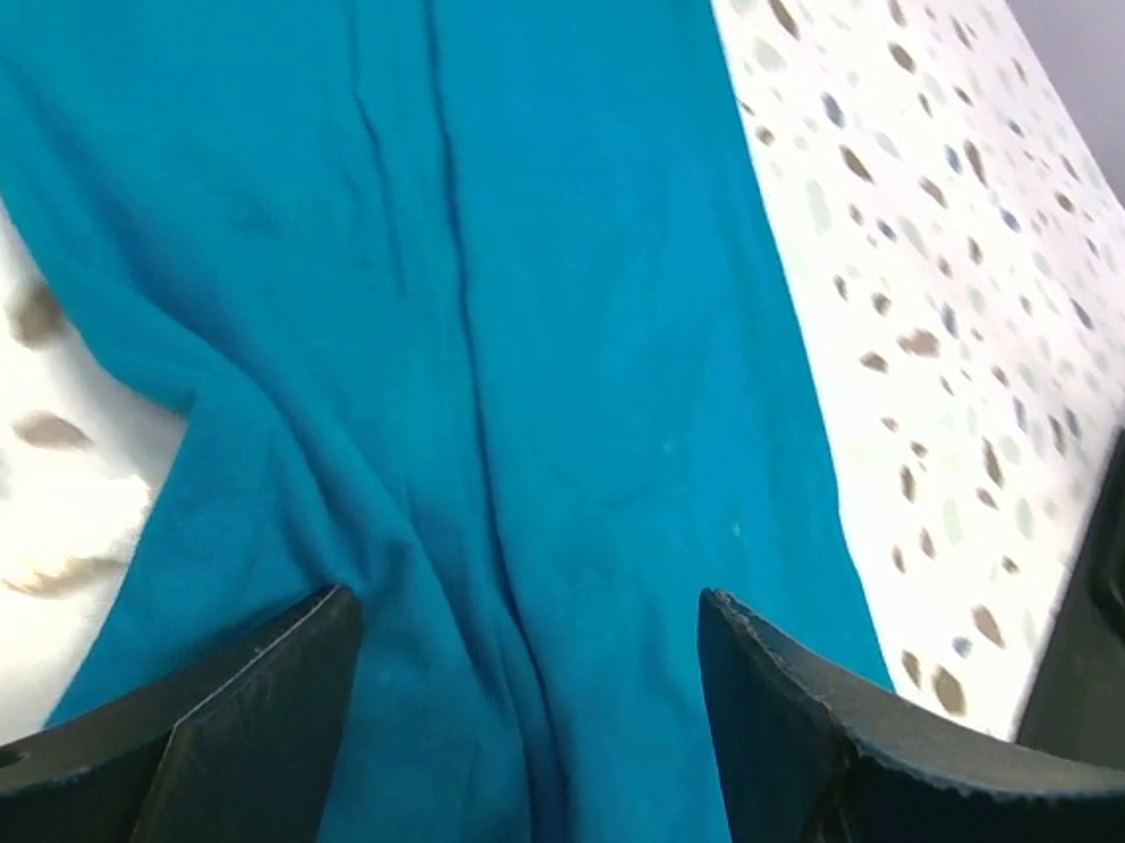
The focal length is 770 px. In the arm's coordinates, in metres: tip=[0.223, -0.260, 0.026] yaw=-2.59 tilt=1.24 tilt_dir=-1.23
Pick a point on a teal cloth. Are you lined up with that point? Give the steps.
Teal cloth: at (439, 255)
Going straight down, the gripper lands at: (482, 620)
Gap right in the image: about -0.016 m
Gap up in the image: about 0.084 m
Image right, in the arm's axes = (cos(yaw), sin(yaw)) = (cos(-2.59), sin(-2.59)) = (-0.852, -0.524)
Image up, in the arm's axes = (-sin(yaw), cos(yaw)) = (0.524, -0.852)
Move = gap right * image right + gap up * image up = -0.016 * (-0.852, -0.524) + 0.084 * (0.524, -0.852) = (0.058, -0.063) m
New position = tip + move = (0.223, -0.260) + (0.058, -0.063) = (0.281, -0.323) m
Distance to move = sqrt(0.058^2 + (-0.063)^2) = 0.086 m
Lined up (within 0.02 m)? 0.086 >= 0.02, so no
